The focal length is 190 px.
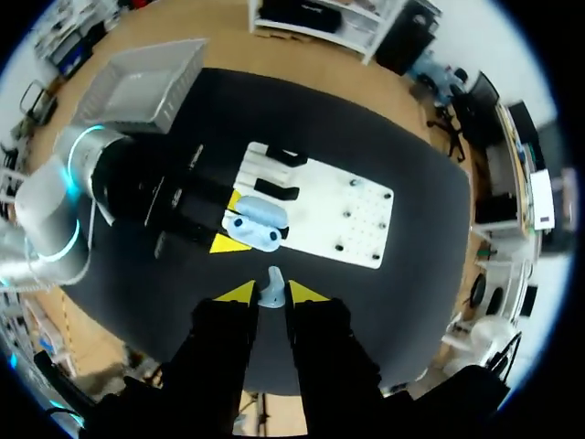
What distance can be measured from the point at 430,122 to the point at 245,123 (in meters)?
1.826

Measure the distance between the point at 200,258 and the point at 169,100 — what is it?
0.294m

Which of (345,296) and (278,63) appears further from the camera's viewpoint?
(278,63)

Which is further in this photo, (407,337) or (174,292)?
(407,337)

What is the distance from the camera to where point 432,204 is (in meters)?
0.359

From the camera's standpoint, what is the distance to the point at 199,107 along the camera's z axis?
330 millimetres

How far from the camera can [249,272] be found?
1.009 feet

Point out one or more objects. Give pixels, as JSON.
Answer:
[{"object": "pale earbud", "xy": [271, 285]}]

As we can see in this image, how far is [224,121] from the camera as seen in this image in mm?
331

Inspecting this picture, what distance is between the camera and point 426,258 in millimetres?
343

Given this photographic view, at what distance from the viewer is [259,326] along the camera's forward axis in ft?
0.988

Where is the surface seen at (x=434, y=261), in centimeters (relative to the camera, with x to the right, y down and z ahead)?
(37.1, 11.4, 34.5)

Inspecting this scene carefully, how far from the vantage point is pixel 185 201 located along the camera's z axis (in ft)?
1.012

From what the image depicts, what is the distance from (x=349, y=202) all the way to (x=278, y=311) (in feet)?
0.754

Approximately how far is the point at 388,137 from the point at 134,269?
599mm

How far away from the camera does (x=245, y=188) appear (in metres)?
0.316

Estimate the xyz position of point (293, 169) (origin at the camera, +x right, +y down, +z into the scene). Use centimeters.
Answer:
(2.4, -7.6, 32.7)

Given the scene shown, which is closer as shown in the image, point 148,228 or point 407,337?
point 148,228
